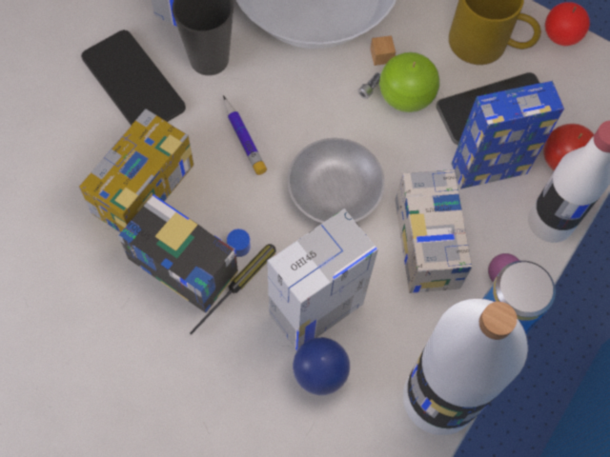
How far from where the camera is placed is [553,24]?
1222mm

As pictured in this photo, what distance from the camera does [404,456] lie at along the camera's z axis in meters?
1.028

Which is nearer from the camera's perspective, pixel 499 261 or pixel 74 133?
pixel 499 261

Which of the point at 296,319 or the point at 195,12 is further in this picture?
the point at 195,12

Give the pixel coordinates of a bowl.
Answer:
(335, 179)

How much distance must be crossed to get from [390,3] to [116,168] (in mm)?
448

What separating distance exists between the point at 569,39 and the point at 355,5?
0.985ft

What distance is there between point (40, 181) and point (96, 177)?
0.414 ft

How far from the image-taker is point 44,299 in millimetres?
1091

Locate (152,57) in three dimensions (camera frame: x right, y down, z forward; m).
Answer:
(-0.211, -0.236, 1.232)

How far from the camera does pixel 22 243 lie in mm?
1119

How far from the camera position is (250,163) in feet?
3.844

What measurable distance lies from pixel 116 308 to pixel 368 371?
31.4 cm

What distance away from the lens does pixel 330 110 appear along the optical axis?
1206 millimetres

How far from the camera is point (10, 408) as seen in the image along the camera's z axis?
1037 mm

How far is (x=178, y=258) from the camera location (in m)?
1.034

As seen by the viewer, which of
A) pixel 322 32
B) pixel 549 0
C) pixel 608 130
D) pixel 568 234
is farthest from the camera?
pixel 549 0

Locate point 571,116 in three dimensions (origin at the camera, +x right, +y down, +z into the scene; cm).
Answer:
(36.1, -15.2, 121.3)
